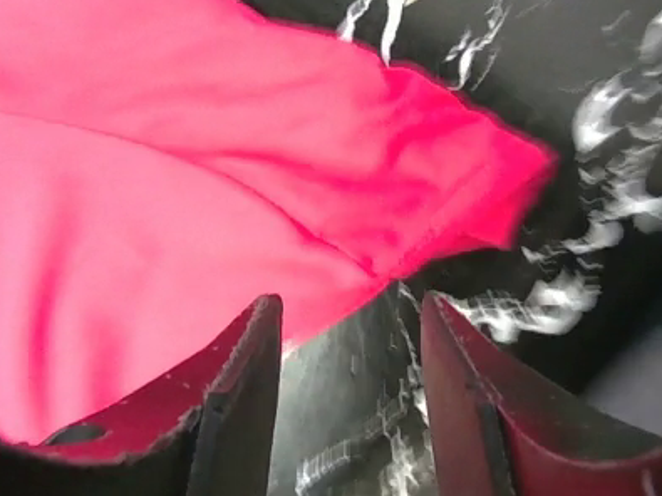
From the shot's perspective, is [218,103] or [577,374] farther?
[577,374]

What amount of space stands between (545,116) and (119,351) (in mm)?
194

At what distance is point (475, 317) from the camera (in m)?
0.26

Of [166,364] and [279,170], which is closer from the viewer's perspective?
[279,170]

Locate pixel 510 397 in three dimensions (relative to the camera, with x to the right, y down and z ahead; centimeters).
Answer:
(2.4, 2.0, 8.8)

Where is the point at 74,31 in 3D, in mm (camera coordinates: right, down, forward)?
(-97, -82, 248)

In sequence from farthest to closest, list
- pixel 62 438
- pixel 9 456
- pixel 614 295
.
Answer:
pixel 614 295
pixel 62 438
pixel 9 456

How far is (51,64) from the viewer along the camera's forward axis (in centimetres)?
25.2

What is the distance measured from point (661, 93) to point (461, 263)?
0.10 m

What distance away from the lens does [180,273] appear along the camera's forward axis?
259 millimetres

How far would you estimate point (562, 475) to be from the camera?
4.9cm

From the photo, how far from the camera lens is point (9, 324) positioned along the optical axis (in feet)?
0.91

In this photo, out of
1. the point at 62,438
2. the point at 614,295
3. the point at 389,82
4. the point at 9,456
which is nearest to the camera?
the point at 9,456

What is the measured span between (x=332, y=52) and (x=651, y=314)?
16.2 cm

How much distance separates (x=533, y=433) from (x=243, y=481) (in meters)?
0.05

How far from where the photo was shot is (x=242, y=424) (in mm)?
100

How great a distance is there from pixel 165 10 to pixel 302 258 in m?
0.10

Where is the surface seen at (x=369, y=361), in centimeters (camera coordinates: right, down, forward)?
(1.6, 4.6, 27.0)

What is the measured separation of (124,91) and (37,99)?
0.121 feet

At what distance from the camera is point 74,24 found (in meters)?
0.25

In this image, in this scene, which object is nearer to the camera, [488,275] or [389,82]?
[389,82]

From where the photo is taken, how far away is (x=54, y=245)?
0.874ft

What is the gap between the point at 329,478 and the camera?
11.02 inches
